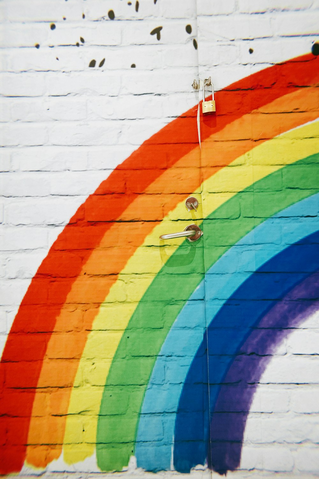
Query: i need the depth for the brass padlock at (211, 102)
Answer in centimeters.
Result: The brass padlock at (211, 102) sits about 113 cm away.
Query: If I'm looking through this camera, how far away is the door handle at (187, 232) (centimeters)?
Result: Estimated at 112 cm.
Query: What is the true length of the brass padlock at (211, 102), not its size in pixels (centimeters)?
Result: It comes to about 11 cm.
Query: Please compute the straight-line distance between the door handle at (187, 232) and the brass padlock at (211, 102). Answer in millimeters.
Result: About 403 mm, straight-line.
